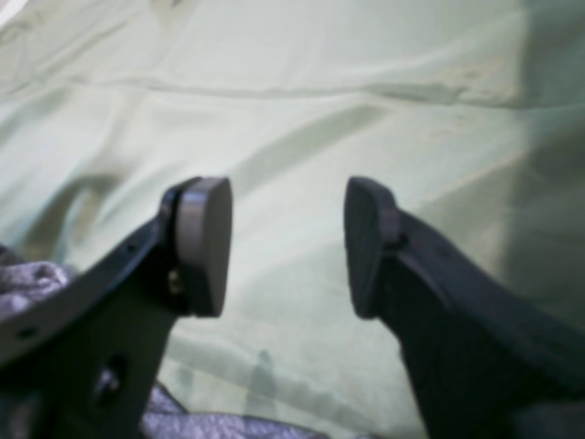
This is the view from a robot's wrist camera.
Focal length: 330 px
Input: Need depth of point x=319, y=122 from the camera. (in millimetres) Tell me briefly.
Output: From where the picture was taken, point x=319, y=122 is about 287 mm away.
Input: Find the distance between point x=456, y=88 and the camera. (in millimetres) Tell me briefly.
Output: The distance from the camera to point x=456, y=88 is 270 mm.
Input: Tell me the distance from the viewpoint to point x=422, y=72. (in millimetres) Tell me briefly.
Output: In camera coordinates, point x=422, y=72 has a depth of 284 mm.
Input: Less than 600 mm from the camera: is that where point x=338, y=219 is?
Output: yes
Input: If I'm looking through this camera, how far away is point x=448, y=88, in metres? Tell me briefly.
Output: In this image, the depth of point x=448, y=88 is roughly 0.27 m.
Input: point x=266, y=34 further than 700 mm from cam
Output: no
